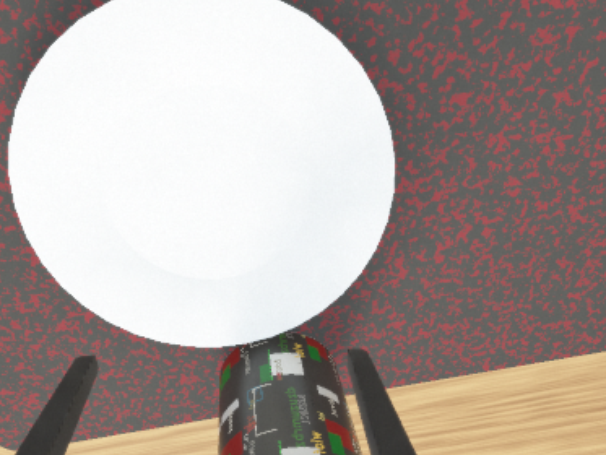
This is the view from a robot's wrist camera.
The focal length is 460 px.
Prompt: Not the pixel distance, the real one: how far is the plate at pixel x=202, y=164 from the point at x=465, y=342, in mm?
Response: ~199 millimeters

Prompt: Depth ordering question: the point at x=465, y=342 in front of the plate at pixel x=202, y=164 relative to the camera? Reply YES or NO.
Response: NO

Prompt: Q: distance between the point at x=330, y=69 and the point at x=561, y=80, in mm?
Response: ~114 millimeters

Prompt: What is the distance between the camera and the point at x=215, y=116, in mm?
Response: ~211 millimeters

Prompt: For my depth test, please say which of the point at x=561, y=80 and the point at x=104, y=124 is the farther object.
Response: the point at x=561, y=80

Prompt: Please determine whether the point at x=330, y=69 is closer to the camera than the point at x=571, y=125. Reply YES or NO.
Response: YES

